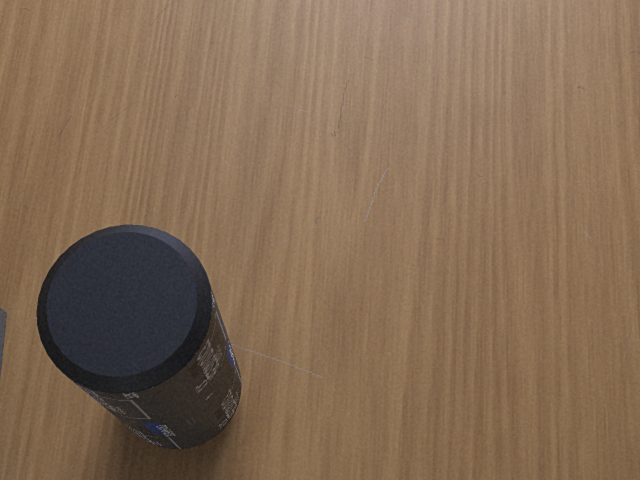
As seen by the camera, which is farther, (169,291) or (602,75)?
(602,75)

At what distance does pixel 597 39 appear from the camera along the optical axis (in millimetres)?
463

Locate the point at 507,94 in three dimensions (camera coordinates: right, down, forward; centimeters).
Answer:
(9.2, -7.2, 45.1)

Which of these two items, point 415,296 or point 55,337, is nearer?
point 55,337

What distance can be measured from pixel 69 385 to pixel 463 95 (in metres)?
0.231

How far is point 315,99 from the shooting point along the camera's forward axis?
450 millimetres

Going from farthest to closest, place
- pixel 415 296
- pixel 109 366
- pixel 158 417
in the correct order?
pixel 415 296
pixel 158 417
pixel 109 366

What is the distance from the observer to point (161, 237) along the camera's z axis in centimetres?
28.2

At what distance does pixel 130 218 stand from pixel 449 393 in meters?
0.166

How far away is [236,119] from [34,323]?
134 millimetres

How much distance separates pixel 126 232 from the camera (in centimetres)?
28.2

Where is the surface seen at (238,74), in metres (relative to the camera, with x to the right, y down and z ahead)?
(-0.040, -0.082, 0.454)

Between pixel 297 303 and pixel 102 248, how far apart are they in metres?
0.147

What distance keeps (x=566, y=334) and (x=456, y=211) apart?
75mm

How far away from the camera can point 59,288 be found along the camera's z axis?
0.275m

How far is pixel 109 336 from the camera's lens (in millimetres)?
270

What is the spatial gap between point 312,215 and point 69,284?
171 millimetres

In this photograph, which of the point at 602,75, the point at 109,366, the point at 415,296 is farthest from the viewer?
the point at 602,75

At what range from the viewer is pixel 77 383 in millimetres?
271

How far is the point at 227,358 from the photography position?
0.331 m

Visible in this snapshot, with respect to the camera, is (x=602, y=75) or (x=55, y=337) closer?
(x=55, y=337)

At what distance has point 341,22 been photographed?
1.525 feet

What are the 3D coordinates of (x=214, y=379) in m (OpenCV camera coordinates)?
(-0.037, 0.048, 0.317)
